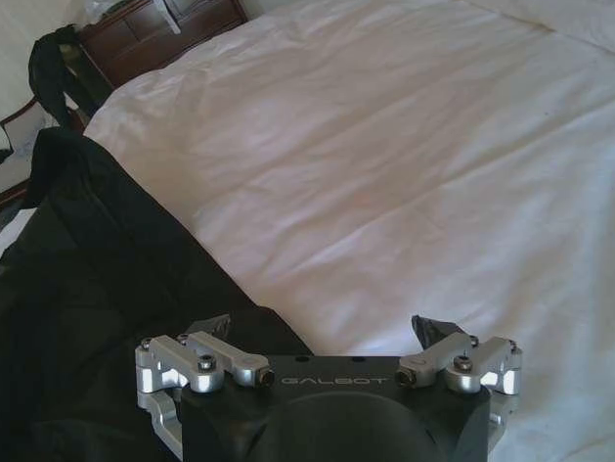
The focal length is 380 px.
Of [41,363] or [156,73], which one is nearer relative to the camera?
[41,363]

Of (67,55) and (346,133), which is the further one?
(67,55)

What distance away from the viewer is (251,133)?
60.9 cm

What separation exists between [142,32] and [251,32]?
186.5cm

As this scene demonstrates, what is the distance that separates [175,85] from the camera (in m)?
1.148

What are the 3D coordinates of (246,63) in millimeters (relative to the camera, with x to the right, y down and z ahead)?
(-155, -428, 976)

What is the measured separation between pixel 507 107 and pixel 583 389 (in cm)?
26.3

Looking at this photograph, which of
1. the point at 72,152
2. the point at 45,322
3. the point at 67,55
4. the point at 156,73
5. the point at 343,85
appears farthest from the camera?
the point at 67,55

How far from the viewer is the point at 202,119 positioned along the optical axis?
0.751 meters

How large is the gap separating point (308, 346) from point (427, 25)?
21.88 inches

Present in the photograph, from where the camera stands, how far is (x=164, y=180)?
0.623 m

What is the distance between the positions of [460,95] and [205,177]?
14.42 inches

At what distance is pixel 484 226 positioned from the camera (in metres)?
0.282

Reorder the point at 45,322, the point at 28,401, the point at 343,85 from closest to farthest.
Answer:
the point at 28,401 < the point at 45,322 < the point at 343,85

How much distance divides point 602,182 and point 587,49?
0.618ft

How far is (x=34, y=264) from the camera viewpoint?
40.6 centimetres

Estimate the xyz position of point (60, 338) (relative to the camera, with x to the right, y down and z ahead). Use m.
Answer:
(-0.232, 0.101, 0.352)

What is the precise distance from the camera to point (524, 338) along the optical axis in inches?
8.72

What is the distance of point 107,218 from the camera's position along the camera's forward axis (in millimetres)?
425

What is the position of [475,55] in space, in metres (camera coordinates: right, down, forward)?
(0.205, -0.214, 0.468)

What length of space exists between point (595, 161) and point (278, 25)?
1138 mm

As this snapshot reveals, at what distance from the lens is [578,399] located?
0.194 metres
